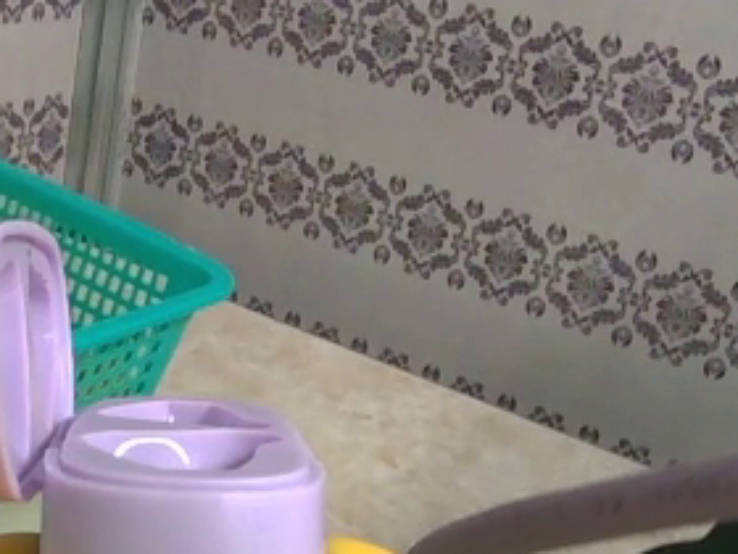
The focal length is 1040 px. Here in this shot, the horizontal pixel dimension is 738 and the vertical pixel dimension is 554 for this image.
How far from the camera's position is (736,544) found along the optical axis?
0.541 ft

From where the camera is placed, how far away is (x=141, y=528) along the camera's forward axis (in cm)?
6.7

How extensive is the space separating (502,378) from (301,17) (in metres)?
0.305

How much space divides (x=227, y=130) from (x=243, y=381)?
252 mm

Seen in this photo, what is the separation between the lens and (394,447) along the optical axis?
0.631 meters

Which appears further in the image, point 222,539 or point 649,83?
point 649,83

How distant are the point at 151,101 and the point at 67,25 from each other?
0.094m

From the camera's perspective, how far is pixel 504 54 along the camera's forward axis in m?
0.730

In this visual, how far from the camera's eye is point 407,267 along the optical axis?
2.624 ft

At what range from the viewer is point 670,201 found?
0.716 m

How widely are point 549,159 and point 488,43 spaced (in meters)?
0.089

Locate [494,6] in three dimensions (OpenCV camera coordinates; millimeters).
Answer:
(83, -184, 724)

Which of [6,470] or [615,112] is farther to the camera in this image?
[615,112]

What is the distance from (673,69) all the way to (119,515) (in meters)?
0.675

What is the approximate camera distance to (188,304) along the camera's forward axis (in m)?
0.499

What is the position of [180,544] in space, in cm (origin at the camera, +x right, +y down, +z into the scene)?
(-1.2, 1.7, 6.7)

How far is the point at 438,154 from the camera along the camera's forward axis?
76.8 cm

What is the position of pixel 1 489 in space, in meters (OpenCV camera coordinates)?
(-0.029, 0.017, 0.078)

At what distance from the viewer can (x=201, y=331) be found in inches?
28.21
